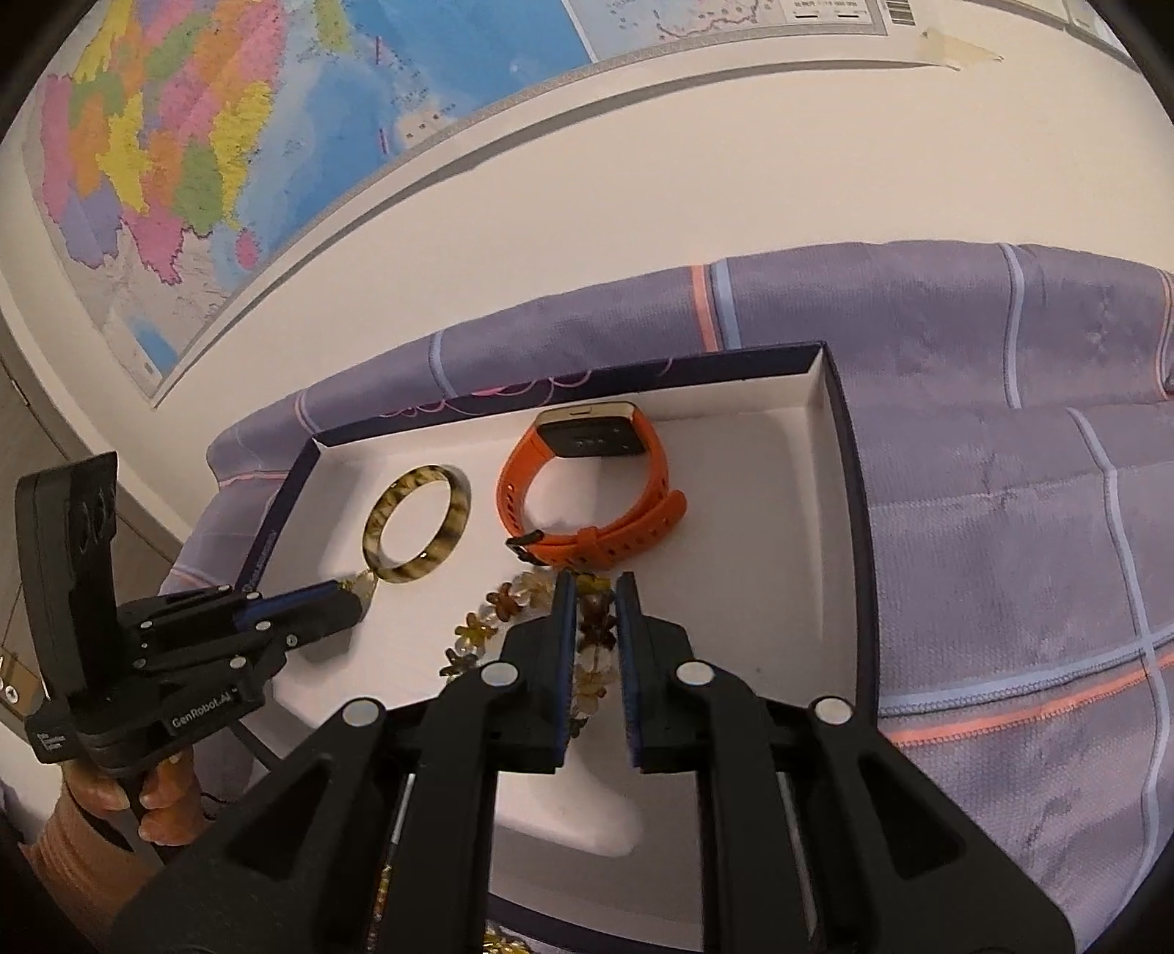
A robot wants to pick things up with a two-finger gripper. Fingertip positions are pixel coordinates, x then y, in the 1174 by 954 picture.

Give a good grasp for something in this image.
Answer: [[358, 571], [481, 472]]

